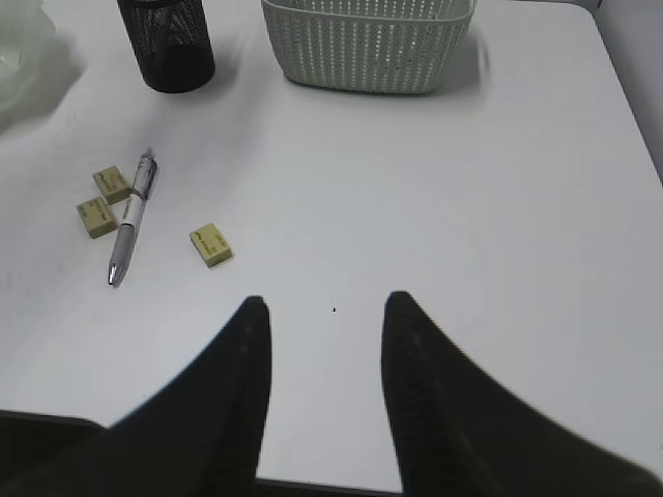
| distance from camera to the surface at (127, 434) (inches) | 2.6 |
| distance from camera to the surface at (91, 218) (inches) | 15.9 |
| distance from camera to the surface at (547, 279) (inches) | 15.2 |
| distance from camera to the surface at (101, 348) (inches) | 13.7 |
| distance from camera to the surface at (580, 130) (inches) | 19.1 |
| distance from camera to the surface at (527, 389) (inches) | 13.1 |
